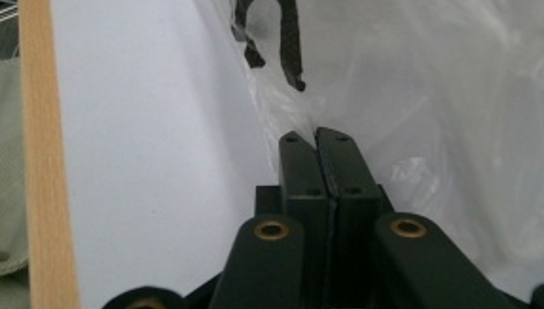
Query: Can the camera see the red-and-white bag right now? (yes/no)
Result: No.
Query: depth of the plastic bag at (467, 76)
I need it in centimeters. Digits only.
Result: 11.3
